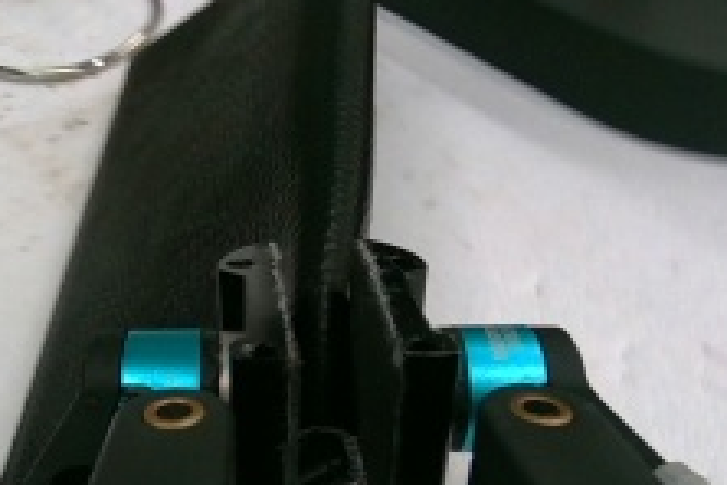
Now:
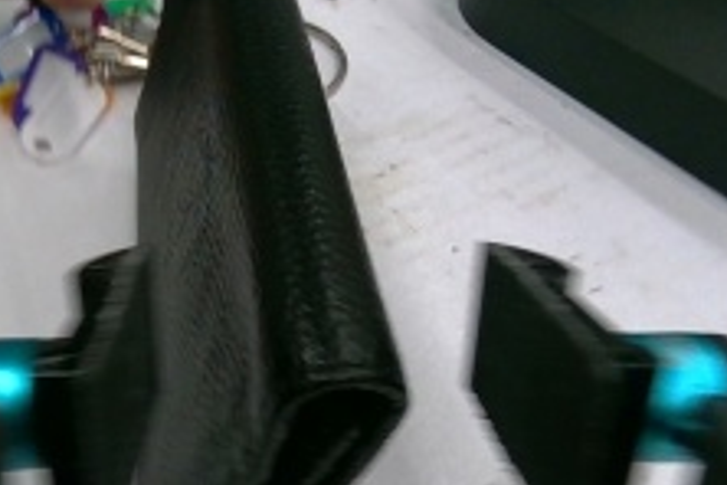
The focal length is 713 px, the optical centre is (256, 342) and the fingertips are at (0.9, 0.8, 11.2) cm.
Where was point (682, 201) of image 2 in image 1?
[505, 104]
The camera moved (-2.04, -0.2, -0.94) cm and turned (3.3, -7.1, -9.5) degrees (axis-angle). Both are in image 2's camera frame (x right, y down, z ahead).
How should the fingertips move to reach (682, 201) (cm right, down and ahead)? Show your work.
In image 1: (505, 104)
Lens distortion: small
Without the rotation = (505, 104) rotated by (-3.3, 7.1, 9.5) degrees = (639, 190)
Parallax in x = 639 − 682 = -43 px
Pixels from centre = 639 − 256 = 383 px
Depth = (focal length × move right − pixels from centre × move ahead) / parallax = (713 × (-2.04) − 383 × (-0.94)) / (-43) = (-1454.52 − (-360.02)) / (-43) = -1094.5 / (-43) = 25.5 cm
Right of the camera ≈ 15.4 cm
Down from the camera ≈ -5.0 cm
From the fingertips = (right, down, depth) − fingertips = (15.4, -5.0, 25.5) − (0.9, 0.8, 11.2) = (14.5, -5.8, 14.3) cm
Would the fingertips close on that exact spot? no
